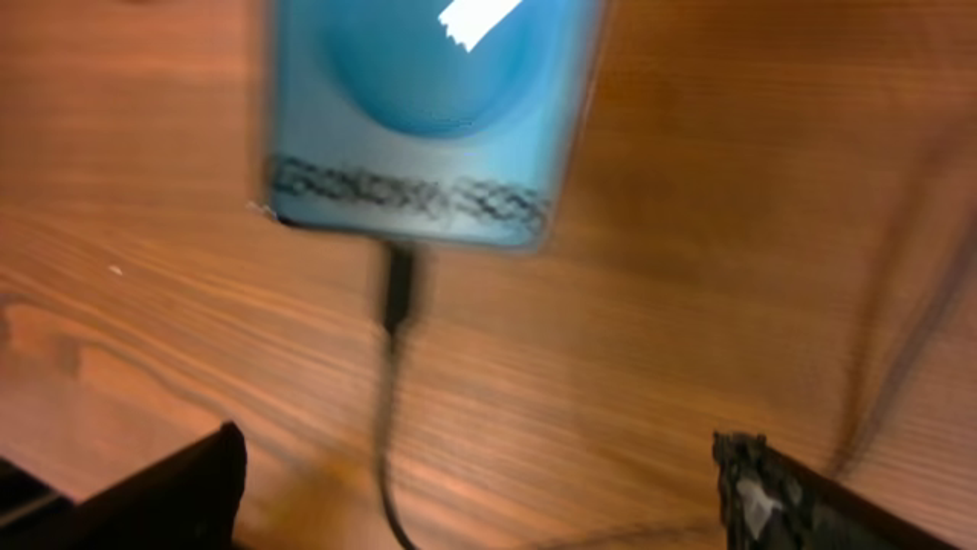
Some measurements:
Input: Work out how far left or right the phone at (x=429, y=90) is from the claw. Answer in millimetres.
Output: left by 12
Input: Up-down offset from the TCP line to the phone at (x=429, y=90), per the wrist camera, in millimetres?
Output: up by 63
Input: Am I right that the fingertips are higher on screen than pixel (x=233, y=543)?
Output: yes
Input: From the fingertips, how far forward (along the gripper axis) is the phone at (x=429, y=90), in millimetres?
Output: 42
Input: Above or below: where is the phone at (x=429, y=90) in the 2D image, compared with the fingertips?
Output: above
